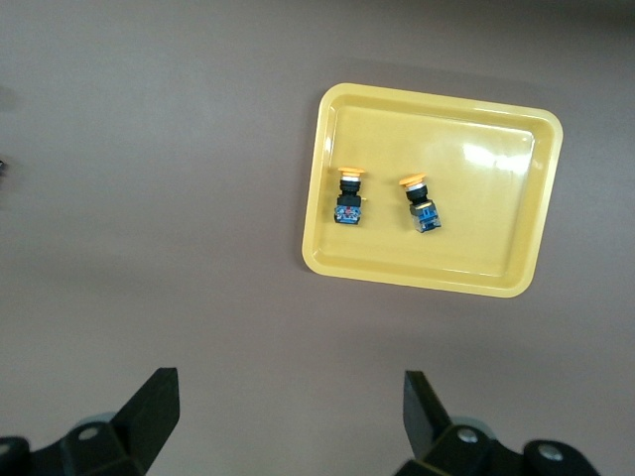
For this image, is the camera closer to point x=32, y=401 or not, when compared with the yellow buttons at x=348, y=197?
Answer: no
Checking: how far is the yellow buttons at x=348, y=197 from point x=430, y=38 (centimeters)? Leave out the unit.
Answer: 24.6
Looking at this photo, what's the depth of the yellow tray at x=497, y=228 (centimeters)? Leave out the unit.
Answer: 56.2
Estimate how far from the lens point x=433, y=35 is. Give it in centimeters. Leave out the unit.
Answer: 52.3
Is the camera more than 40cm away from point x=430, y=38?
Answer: yes
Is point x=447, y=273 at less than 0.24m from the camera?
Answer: no
